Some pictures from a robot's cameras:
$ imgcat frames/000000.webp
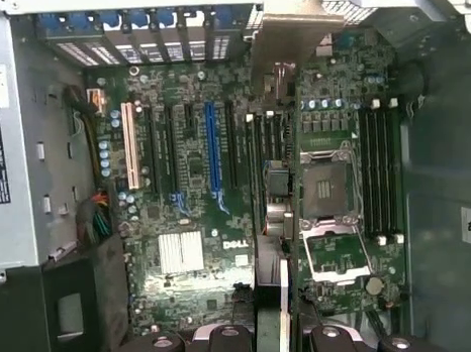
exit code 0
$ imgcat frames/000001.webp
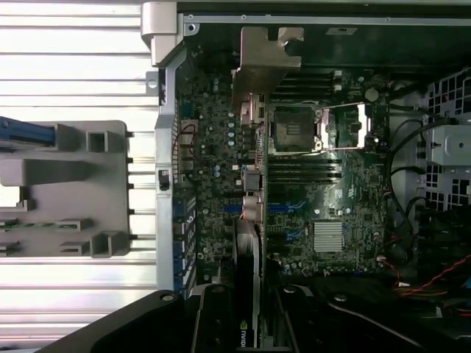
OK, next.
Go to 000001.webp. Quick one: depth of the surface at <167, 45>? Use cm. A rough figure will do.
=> 27
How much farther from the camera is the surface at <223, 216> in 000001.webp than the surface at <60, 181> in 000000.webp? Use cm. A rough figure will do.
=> 11
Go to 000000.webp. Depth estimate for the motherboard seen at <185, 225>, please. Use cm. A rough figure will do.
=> 42
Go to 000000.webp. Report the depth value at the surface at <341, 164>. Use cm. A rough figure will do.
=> 43
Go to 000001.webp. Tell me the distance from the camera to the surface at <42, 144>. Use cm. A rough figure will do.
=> 38
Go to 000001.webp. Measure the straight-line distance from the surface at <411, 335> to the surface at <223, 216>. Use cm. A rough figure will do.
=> 36
